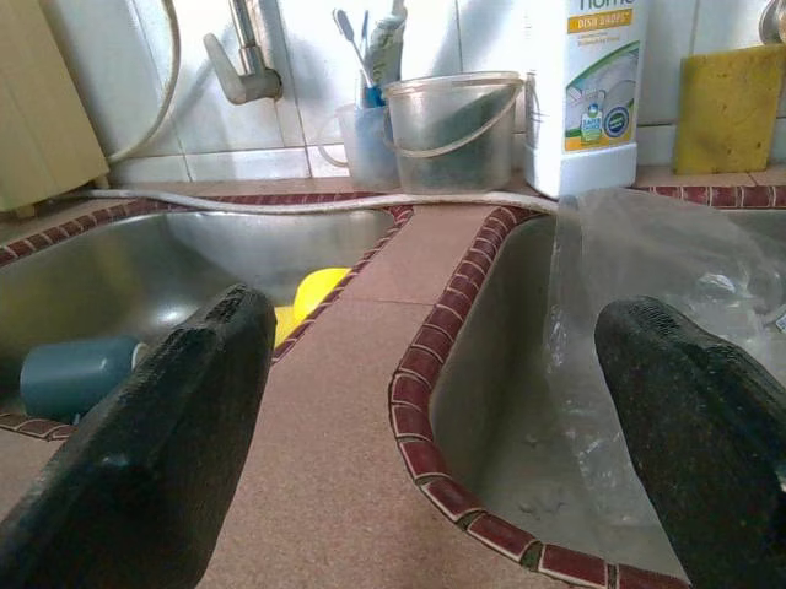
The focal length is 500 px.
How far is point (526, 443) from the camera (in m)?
0.347
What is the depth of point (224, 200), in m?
0.537
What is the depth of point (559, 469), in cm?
32.4
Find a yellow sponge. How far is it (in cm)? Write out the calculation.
Location: (732, 86)
Endpoints: (725, 172), (734, 51)
Size in pixels = √((734 - 725)² + (172 - 51)²) = 121 px
Actual size ≈ 8.8 cm
Depth = focal length × actual size / size in pixels = 500 × 8.8 / 121 = 36.4 cm
